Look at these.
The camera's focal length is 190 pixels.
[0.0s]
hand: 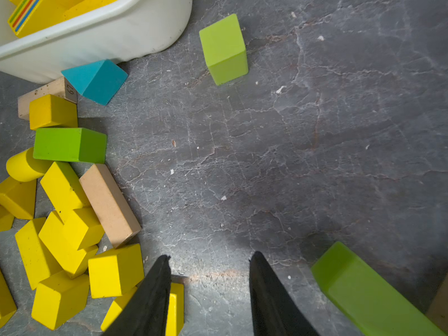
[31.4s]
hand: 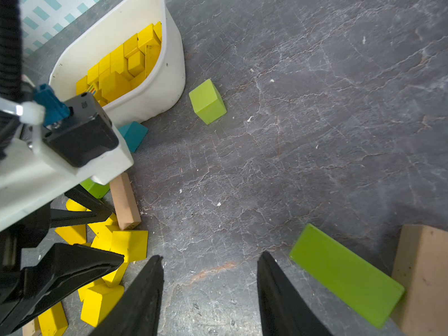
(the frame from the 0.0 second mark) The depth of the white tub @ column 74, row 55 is 156 millimetres.
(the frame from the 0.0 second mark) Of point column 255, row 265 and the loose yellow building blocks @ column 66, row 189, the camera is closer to point column 255, row 265.
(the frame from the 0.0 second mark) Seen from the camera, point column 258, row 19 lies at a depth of 165 millimetres.
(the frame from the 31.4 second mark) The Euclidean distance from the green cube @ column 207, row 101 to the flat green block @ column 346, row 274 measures 182 millimetres.
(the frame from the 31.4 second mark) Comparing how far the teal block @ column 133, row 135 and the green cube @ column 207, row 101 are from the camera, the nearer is the green cube.
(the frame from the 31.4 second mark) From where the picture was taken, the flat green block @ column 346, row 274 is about 134 millimetres away.
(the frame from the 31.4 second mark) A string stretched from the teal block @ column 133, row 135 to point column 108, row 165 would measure 147 millimetres.
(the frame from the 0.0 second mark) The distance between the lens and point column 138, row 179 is 178 millimetres.
